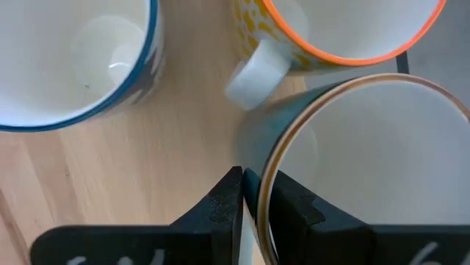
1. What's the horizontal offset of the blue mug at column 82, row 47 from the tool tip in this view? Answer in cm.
Left 12.0 centimetres.
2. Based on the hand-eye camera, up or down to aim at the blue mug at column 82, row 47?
Up.
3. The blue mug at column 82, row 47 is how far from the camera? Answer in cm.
17.2 centimetres.
